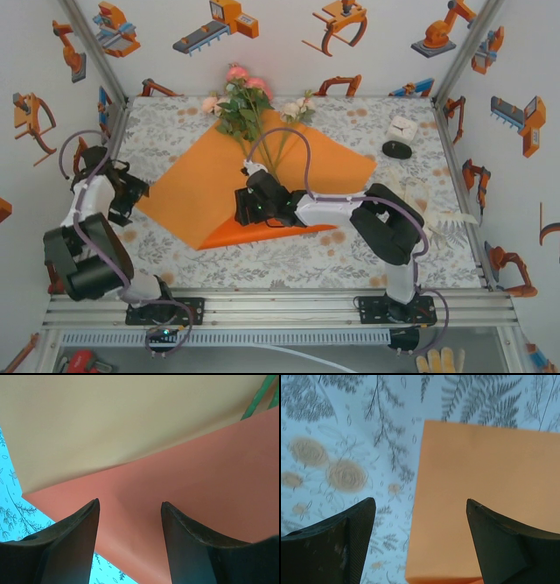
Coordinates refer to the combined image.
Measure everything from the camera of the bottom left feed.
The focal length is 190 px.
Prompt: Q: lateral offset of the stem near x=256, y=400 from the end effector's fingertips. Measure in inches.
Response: right 3 in

